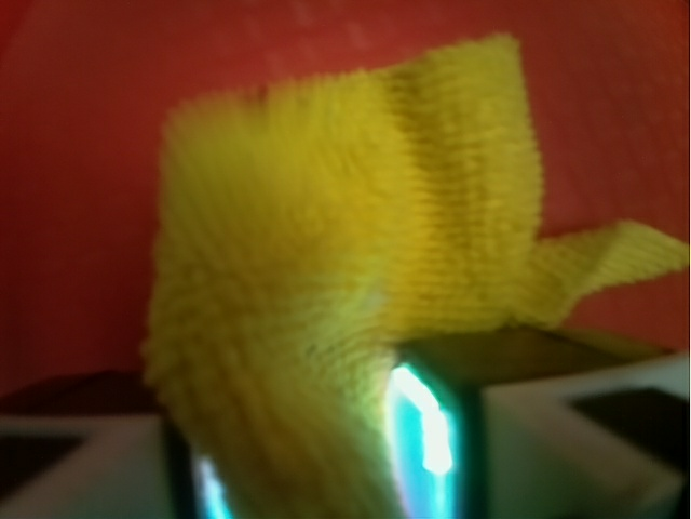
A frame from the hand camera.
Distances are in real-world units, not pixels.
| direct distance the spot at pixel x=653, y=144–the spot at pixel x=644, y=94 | 15 mm. |
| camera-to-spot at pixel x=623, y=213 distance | 94 mm. |
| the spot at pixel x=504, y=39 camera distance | 88 mm. |
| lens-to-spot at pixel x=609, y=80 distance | 92 mm. |
